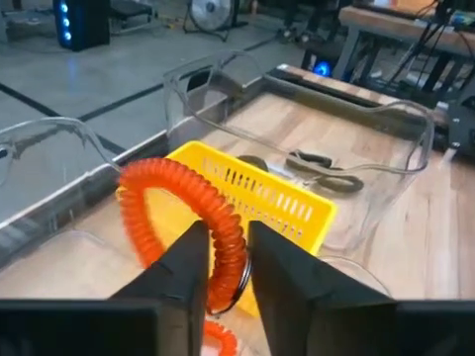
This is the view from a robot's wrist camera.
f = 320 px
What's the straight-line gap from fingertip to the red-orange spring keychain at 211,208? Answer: Distance is 0.015 m.
